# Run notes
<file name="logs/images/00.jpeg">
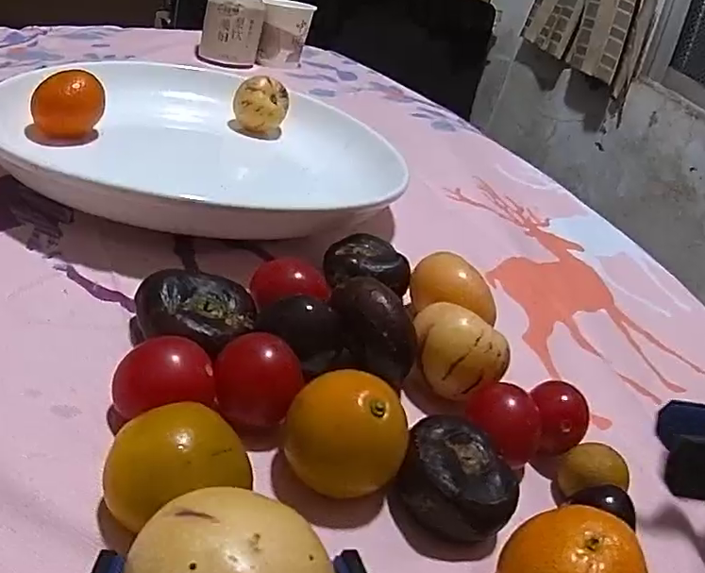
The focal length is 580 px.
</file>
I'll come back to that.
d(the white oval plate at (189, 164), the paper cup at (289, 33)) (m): 0.40
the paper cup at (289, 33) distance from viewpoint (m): 0.65
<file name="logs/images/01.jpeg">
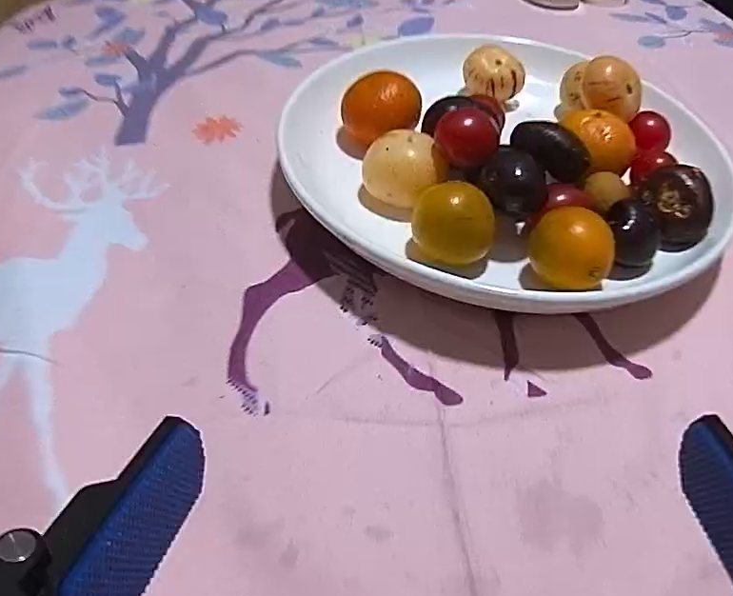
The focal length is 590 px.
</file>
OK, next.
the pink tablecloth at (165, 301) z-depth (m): 0.26
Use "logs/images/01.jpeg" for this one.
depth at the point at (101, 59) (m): 0.45
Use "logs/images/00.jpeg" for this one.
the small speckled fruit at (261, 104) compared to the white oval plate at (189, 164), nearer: white oval plate
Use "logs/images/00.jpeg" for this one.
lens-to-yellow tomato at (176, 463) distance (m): 0.12
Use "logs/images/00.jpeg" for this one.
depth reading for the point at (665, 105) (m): 1.42
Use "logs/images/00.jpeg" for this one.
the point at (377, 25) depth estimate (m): 1.58
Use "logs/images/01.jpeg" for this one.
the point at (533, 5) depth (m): 0.54
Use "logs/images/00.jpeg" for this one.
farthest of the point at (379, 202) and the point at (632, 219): point at (632, 219)
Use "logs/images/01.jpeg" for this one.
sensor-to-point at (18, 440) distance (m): 0.21
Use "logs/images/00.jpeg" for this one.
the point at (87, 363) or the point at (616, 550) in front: point at (616, 550)
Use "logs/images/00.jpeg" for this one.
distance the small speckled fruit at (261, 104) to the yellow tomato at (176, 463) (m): 0.32
